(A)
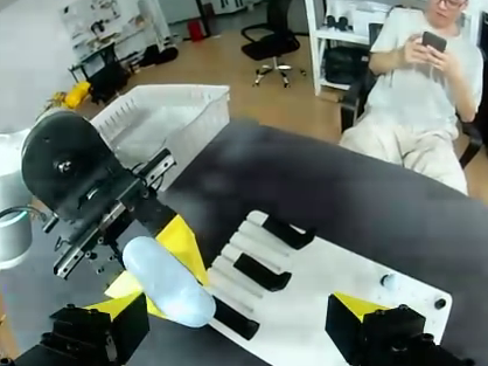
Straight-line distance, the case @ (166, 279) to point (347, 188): 30.5 cm.
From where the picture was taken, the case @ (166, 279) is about 11.0 cm away.
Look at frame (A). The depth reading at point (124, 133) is 60.9 cm.
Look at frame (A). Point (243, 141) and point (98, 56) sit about 399.1 cm from each other.
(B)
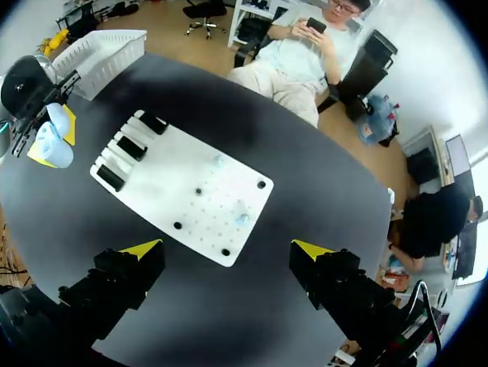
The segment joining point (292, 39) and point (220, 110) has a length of 78.7 cm.
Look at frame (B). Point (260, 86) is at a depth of 66.9 cm.
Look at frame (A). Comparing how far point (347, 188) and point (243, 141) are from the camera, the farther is point (243, 141).
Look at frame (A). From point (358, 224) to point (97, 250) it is 30.0 cm.
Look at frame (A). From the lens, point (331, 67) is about 168.6 cm away.
